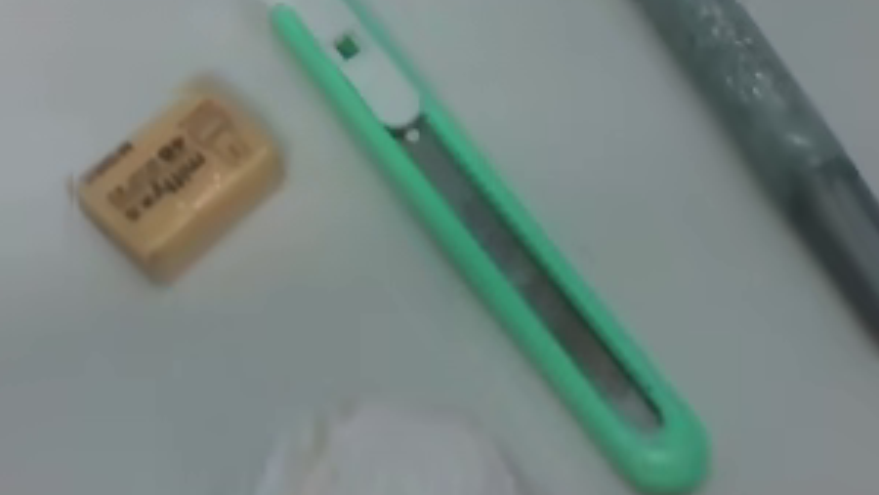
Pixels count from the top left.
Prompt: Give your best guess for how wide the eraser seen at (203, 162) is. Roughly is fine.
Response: about 1 in

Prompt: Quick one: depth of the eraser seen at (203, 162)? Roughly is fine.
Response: about 12 in

